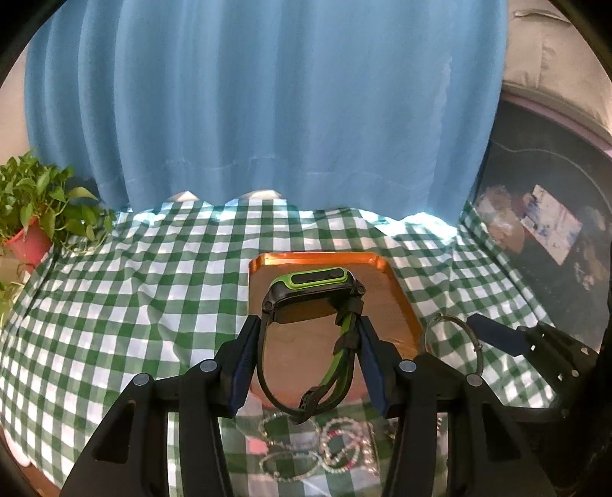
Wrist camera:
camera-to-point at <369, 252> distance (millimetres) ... 432
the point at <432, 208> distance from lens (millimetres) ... 538
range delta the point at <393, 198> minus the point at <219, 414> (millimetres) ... 435
